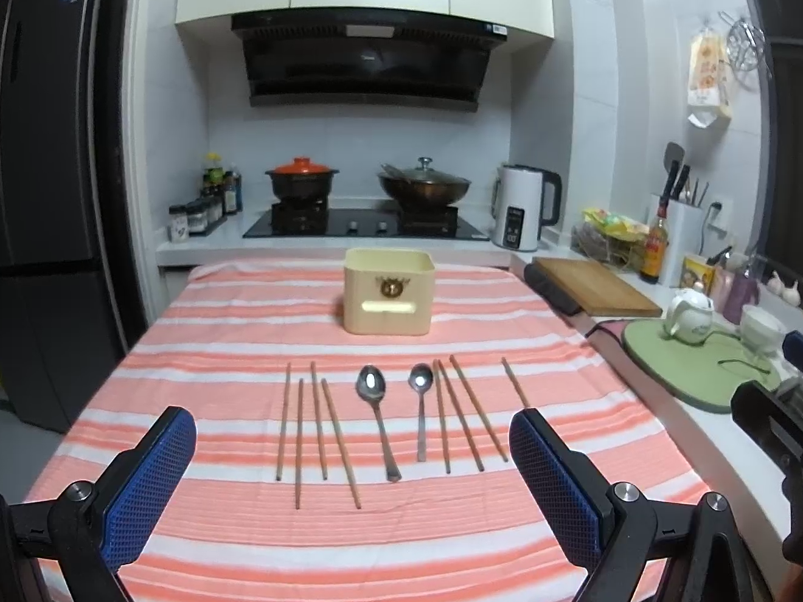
I need the width of the beige utensil holder.
Answer: 15.6 cm
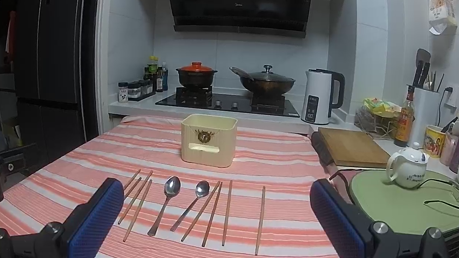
I need the width of the cream rectangular plastic utensil holder @ (208,137).
Answer: 16.6 cm
